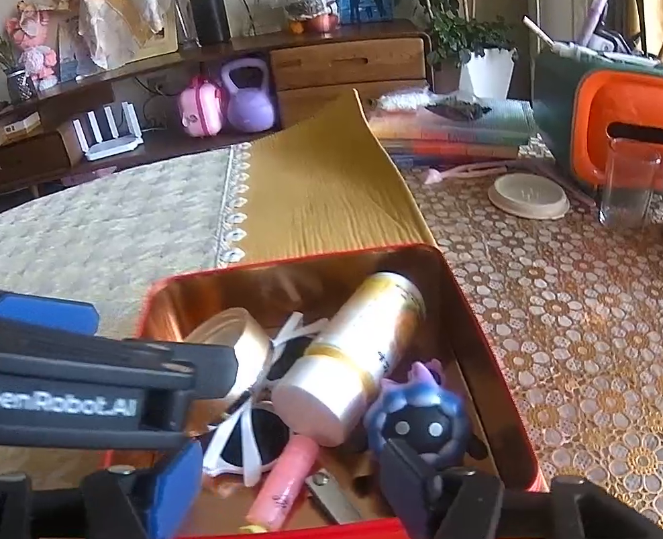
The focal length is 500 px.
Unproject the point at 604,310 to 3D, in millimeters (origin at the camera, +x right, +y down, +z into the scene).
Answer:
(204, 25, 332)

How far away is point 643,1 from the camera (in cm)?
105.6

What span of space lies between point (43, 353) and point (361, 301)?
210 mm

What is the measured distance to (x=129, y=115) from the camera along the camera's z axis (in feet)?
5.821

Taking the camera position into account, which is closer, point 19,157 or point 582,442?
point 582,442

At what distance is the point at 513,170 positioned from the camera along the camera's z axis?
526mm

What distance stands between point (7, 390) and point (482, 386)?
0.721 ft

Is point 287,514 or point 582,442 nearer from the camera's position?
point 287,514

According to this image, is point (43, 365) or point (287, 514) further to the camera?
point (287, 514)

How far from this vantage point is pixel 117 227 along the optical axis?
1.695 feet

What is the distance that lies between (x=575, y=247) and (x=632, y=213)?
0.290ft

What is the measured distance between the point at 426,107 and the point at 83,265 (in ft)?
1.348

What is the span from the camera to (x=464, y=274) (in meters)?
0.385

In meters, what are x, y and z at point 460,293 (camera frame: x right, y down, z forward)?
(0.070, 0.012, 0.267)

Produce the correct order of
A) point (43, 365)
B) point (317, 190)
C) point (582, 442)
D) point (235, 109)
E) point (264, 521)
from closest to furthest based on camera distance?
point (43, 365) → point (264, 521) → point (582, 442) → point (317, 190) → point (235, 109)

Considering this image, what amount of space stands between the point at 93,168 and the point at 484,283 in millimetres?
1773

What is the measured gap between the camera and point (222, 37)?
1.725 metres

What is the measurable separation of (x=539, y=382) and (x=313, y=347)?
0.476 ft

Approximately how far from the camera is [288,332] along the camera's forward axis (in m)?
0.301

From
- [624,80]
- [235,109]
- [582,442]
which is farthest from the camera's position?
[235,109]

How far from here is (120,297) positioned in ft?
1.324

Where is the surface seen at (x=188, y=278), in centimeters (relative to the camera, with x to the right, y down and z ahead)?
(-8.8, 0.4, 30.1)

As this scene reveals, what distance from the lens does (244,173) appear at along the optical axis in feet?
1.921
